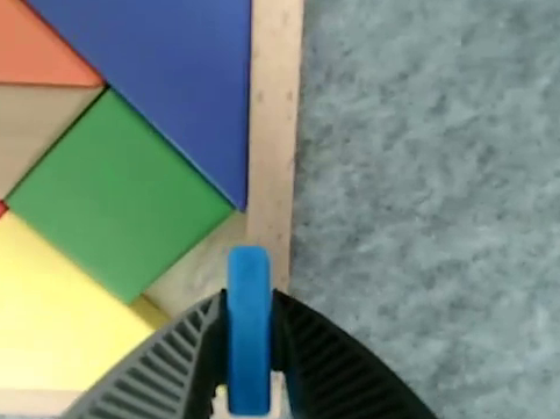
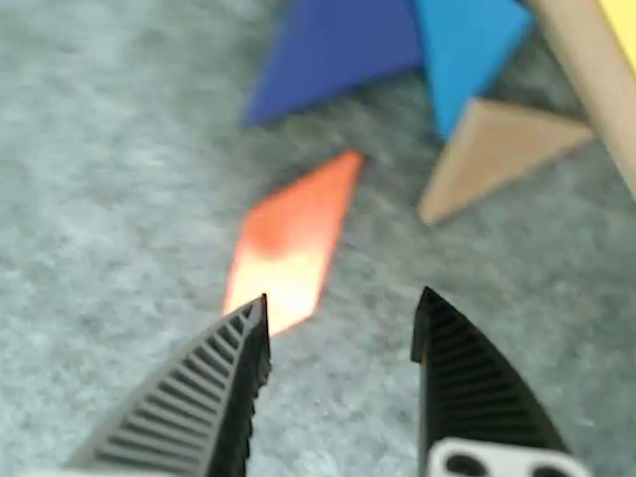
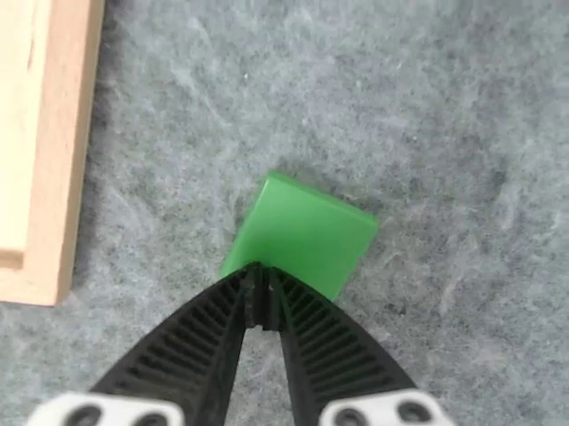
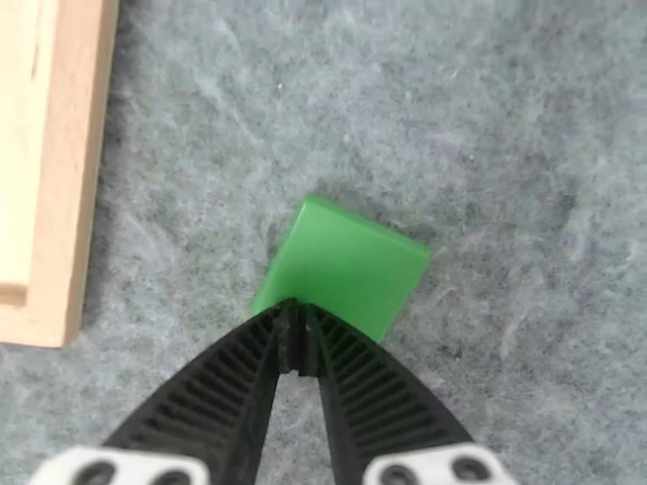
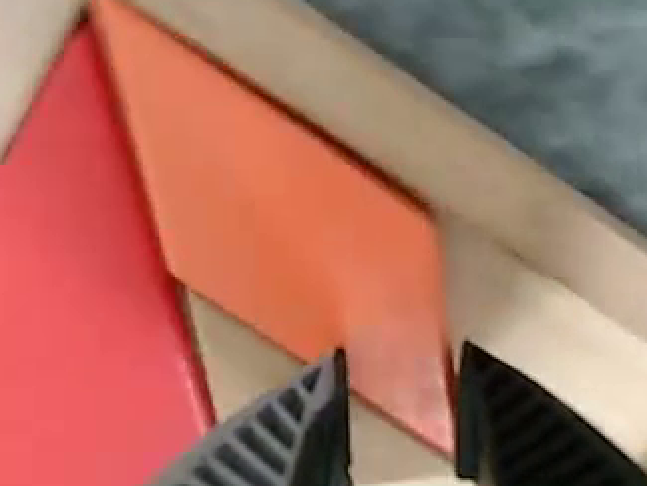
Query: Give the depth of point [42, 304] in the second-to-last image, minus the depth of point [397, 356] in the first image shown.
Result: -3.1 cm
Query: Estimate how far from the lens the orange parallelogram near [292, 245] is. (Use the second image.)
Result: Approximately 13.3 cm
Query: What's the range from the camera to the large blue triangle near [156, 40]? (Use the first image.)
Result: Approximately 10.1 cm
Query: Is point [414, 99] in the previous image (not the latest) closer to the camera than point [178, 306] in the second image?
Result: Yes
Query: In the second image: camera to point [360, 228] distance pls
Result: Approximately 13.5 cm
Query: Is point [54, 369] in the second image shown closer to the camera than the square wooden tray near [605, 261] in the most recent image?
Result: No
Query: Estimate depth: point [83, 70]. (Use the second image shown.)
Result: Approximately 12.1 cm
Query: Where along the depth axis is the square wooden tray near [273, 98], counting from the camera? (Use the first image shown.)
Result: Approximately 10.4 cm
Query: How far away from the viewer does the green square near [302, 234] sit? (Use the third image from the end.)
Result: Approximately 11.8 cm
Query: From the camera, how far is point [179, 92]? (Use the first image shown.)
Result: Approximately 10.4 cm
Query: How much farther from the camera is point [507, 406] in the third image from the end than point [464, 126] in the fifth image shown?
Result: 3.7 cm
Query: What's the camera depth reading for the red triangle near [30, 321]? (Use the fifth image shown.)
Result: Approximately 11.9 cm
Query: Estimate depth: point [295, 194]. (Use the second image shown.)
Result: Approximately 12.9 cm
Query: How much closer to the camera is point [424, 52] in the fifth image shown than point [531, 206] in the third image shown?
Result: 2.2 cm
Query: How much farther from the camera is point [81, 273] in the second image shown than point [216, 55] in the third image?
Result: 2.4 cm
